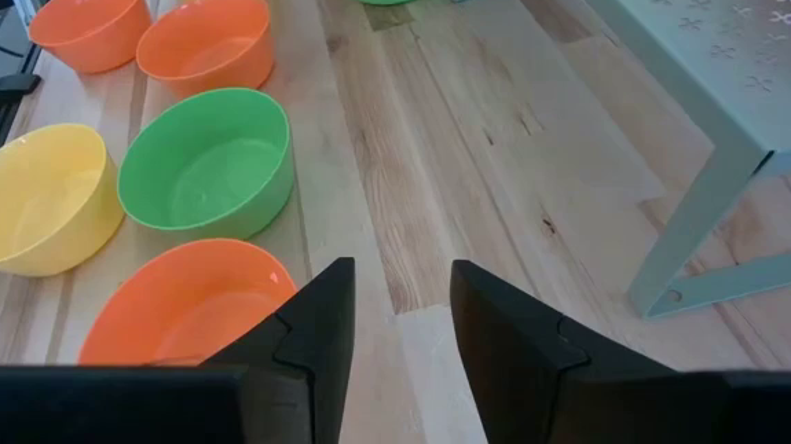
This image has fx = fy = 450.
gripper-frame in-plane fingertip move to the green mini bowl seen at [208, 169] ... Left 125 mm, then down 40 mm
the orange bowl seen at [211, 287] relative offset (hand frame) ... Left 99 mm, then down 86 mm, then forward 137 mm
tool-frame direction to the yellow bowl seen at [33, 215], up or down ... Down
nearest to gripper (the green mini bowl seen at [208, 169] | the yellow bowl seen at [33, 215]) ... The green mini bowl
